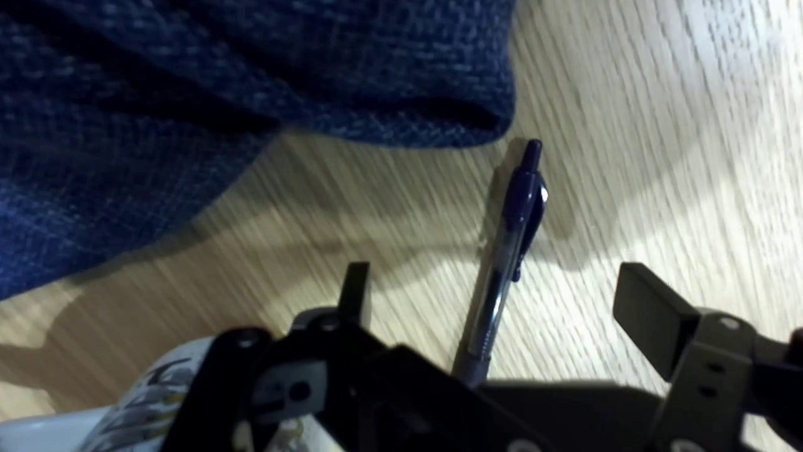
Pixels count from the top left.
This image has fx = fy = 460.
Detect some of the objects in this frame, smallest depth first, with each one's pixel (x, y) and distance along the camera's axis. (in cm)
dark blue cloth: [121, 120]; 10.5 cm
white ceramic mug: [141, 420]; 13.1 cm
blue pen: [526, 198]; 16.2 cm

